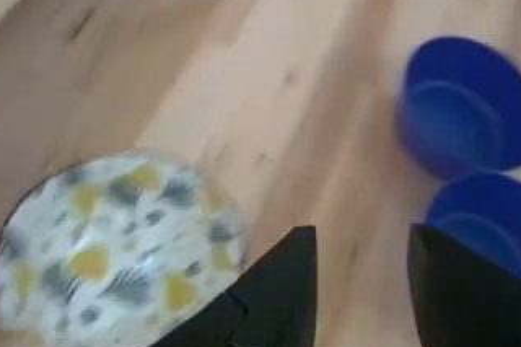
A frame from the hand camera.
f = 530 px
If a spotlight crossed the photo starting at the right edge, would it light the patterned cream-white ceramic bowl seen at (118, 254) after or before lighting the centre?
after

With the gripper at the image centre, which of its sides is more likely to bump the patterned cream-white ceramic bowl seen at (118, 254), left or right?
left

